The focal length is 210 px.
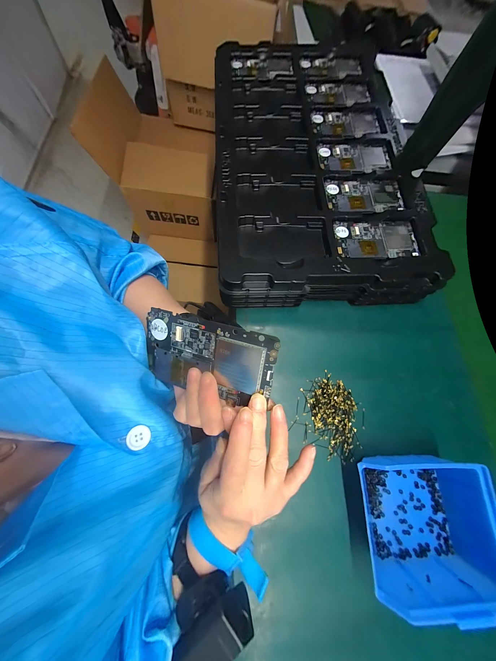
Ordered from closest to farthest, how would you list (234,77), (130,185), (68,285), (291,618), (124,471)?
1. (68,285)
2. (124,471)
3. (291,618)
4. (234,77)
5. (130,185)

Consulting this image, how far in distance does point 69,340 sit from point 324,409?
29.5 cm

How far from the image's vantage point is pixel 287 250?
0.313 meters

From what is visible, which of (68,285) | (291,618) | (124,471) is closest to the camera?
(68,285)

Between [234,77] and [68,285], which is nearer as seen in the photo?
[68,285]

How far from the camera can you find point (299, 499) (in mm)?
269

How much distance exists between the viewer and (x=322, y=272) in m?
0.287

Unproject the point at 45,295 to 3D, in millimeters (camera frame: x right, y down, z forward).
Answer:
(-140, -24, 145)

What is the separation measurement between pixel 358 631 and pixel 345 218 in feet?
1.720

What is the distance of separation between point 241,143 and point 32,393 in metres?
0.449

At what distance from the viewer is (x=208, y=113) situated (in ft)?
2.593

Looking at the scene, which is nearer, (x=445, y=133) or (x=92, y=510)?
(x=92, y=510)

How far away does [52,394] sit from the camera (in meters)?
0.142

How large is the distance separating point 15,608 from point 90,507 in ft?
0.160

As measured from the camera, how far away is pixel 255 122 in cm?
40.1

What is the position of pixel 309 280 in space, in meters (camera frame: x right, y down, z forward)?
(0.086, -0.070, 0.294)

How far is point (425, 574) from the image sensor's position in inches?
9.08

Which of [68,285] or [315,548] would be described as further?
[315,548]

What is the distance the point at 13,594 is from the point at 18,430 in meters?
0.083

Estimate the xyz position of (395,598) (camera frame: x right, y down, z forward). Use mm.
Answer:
(144, 261, 205)

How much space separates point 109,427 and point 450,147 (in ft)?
2.547

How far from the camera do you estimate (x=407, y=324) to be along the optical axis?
1.122 ft

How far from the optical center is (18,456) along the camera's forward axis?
14.9cm
